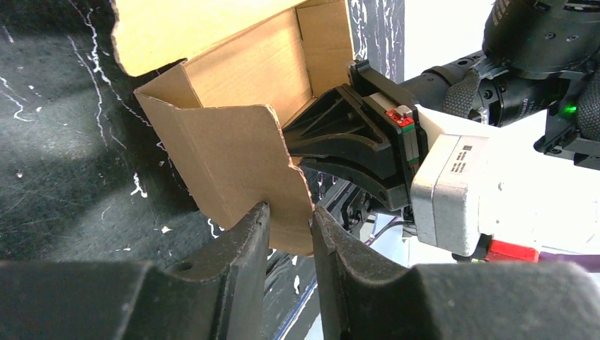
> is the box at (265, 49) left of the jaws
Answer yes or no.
Yes.
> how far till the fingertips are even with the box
15.8 cm.
